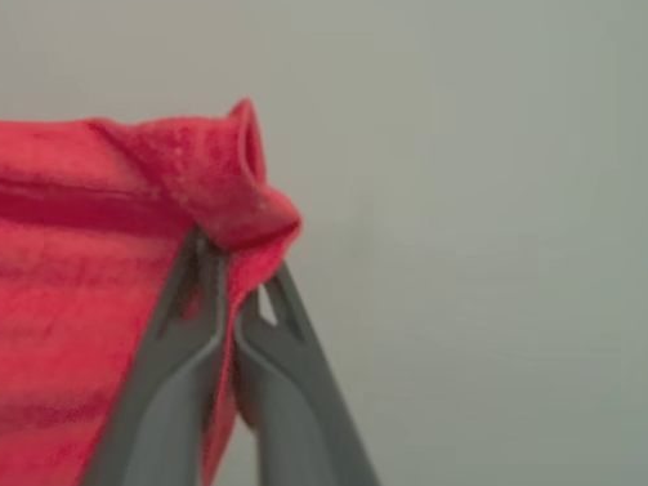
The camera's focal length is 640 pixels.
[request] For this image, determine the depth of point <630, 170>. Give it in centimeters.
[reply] Around 29cm
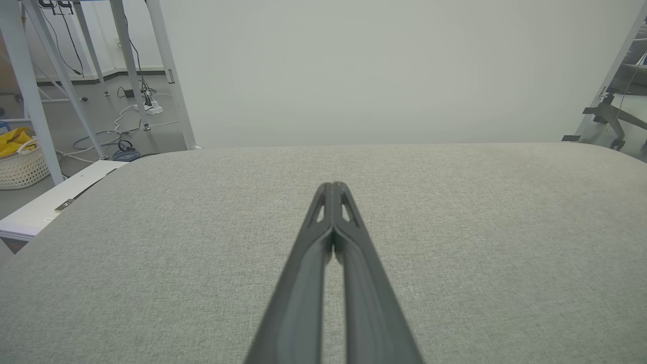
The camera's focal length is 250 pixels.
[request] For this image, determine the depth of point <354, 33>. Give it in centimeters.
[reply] Around 58cm
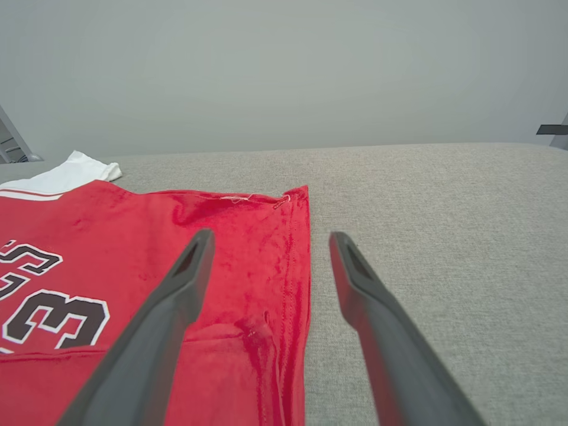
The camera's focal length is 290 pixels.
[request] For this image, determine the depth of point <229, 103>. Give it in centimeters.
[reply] Around 57cm
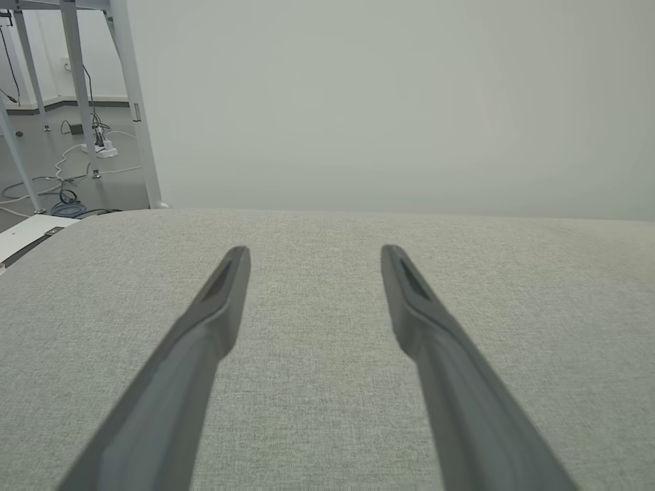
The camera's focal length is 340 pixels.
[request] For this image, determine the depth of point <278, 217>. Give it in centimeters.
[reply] Around 46cm
